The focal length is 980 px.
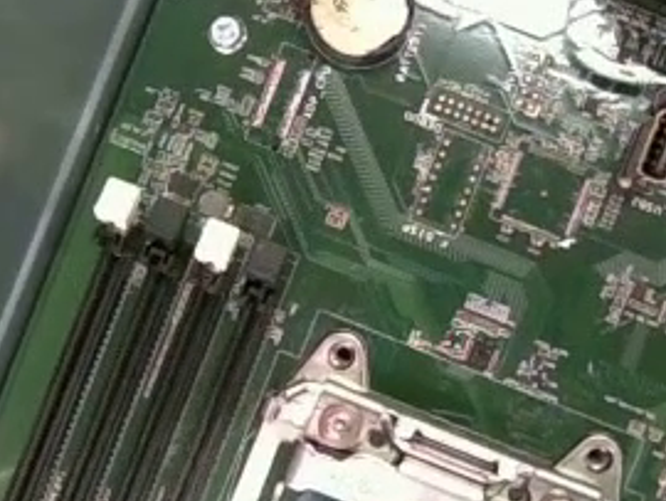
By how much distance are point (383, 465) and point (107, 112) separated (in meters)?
0.092

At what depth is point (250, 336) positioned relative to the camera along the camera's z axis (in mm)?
197

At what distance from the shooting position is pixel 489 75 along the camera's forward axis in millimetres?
199

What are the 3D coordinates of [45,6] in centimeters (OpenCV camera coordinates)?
(-4.7, -4.0, 16.4)

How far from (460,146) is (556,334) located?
0.043m

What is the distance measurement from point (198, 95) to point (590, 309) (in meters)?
0.091

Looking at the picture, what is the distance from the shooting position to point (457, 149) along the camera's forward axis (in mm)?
199

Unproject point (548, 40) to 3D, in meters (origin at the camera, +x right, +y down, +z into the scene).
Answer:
(0.044, -0.043, 0.198)

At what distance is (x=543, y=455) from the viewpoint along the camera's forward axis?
19.5 cm

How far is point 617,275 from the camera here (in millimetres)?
196

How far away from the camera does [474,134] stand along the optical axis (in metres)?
0.199

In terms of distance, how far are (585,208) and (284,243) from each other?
0.202 ft

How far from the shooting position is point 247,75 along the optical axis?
0.664 ft

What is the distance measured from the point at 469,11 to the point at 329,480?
3.89 inches

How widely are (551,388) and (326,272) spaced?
0.168 feet

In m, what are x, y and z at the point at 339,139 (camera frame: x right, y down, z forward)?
(0.001, -0.023, 0.201)

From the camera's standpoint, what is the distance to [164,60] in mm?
204

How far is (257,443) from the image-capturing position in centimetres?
19.8
